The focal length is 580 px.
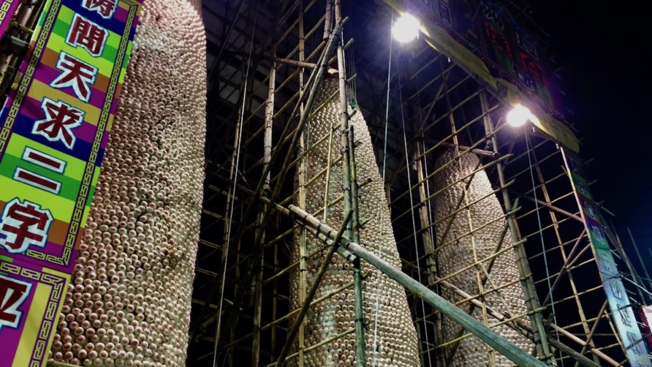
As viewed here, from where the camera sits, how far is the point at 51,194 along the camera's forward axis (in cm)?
347

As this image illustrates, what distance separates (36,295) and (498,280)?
20.8ft

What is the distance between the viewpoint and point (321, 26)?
9859 mm

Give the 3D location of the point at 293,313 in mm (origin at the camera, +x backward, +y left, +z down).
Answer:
(-5660, 324, 1279)

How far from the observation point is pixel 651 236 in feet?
43.3

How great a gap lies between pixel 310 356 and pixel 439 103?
23.0 feet

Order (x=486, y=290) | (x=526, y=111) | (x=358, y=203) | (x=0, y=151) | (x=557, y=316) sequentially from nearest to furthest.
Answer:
(x=0, y=151) < (x=358, y=203) < (x=486, y=290) < (x=526, y=111) < (x=557, y=316)

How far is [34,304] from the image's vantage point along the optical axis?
10.1 feet

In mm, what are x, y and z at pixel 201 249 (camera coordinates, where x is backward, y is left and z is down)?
(-8781, 1901, 1000)

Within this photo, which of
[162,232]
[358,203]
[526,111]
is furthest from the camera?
[526,111]

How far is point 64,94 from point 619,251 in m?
9.88

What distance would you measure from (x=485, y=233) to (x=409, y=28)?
3.13 m

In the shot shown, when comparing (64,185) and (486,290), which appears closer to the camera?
(64,185)

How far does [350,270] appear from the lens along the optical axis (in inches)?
226

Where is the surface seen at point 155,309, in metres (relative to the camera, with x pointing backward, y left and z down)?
(-3.93, 1.17, 0.86)

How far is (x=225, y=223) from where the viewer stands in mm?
6863

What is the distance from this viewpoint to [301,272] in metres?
5.83

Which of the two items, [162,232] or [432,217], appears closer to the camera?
[162,232]

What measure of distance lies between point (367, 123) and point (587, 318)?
6009mm

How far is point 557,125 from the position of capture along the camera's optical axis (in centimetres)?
1013

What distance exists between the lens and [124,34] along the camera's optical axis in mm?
4754

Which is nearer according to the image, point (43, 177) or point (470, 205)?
point (43, 177)

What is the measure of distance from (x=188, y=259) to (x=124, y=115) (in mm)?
1297
